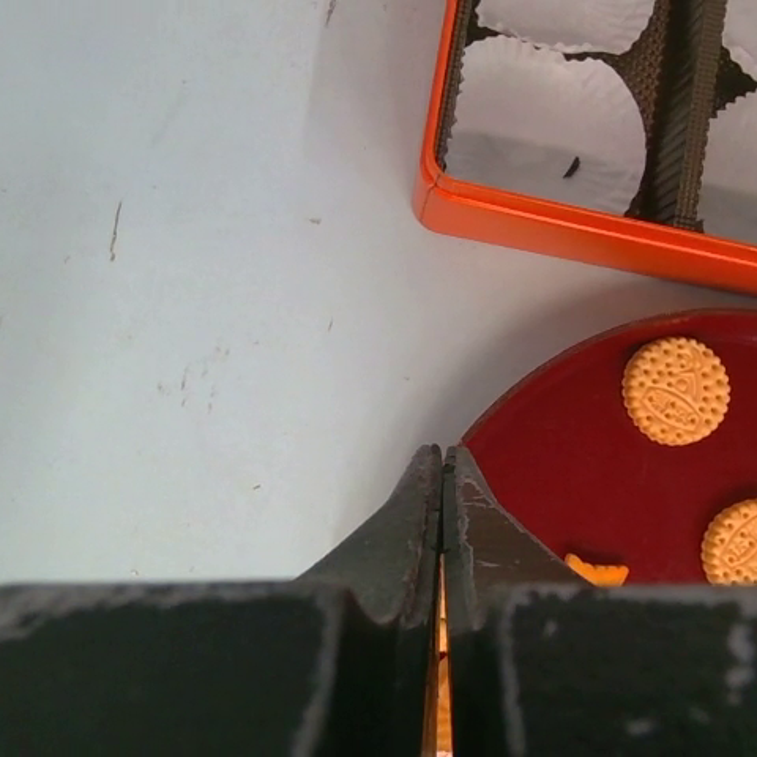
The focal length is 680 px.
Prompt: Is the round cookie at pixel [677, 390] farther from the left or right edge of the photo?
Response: left

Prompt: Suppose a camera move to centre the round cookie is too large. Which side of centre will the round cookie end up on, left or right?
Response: left

